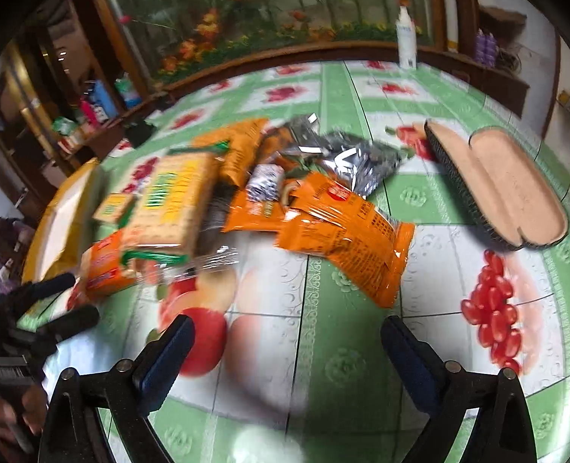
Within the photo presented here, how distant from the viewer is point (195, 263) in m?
0.156

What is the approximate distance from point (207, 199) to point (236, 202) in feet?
0.073

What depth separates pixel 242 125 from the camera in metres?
0.203

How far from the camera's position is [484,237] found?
0.424 ft

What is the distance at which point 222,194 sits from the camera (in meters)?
0.180

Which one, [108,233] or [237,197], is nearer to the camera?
[237,197]

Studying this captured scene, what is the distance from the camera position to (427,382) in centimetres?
5.6

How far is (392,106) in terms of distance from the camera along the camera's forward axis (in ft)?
0.897

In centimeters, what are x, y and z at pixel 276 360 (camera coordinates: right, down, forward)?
(-0.5, 7.4, 11.8)

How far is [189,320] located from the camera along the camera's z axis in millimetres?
102

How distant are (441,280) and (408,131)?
0.187m

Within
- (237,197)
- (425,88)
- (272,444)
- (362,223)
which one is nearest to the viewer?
(272,444)

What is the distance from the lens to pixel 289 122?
0.199m

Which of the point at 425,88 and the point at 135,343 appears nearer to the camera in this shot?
the point at 135,343

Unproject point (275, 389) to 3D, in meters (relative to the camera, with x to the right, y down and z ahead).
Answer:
(-0.006, 0.088, 0.108)

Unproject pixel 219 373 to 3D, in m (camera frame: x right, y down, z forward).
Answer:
(-0.041, 0.086, 0.119)

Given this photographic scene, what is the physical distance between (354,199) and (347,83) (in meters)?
0.346

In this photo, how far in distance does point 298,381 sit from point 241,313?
57 mm

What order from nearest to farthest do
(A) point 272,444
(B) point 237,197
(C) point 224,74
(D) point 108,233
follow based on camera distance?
1. (A) point 272,444
2. (B) point 237,197
3. (D) point 108,233
4. (C) point 224,74

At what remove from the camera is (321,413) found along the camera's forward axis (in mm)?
94

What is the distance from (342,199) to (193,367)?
0.146 metres

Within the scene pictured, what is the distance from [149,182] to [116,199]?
0.520 ft
